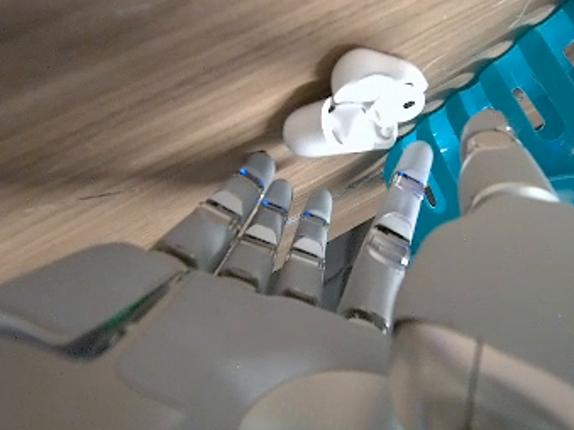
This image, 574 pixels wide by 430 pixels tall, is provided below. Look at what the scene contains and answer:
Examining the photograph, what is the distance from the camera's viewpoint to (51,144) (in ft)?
0.32

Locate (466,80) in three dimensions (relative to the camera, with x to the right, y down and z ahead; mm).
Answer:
(90, -62, 177)

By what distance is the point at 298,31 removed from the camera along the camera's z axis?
99 mm

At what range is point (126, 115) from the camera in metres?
0.10

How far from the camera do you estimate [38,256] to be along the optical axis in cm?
14.0

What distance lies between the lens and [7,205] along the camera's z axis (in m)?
0.11

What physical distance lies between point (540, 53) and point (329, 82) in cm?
10.4

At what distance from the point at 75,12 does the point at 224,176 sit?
0.276ft

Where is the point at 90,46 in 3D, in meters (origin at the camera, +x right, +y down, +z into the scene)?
(-0.038, -0.031, 0.078)

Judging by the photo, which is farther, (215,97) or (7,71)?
(215,97)

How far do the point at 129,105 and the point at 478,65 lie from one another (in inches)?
6.07

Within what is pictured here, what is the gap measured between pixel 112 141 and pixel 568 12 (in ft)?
0.60

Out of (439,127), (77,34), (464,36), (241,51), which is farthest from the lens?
(439,127)

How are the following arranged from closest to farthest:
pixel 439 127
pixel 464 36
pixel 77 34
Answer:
pixel 77 34, pixel 464 36, pixel 439 127

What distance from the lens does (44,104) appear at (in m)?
0.09

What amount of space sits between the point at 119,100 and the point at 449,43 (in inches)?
4.67

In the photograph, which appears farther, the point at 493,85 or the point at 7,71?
the point at 493,85

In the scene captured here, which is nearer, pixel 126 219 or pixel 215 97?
pixel 215 97

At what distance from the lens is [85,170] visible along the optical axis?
0.366ft

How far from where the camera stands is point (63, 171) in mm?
108

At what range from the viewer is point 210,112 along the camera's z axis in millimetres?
113

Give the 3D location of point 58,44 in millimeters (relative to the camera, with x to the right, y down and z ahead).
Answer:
(-42, -30, 75)

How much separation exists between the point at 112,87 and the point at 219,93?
0.091 ft
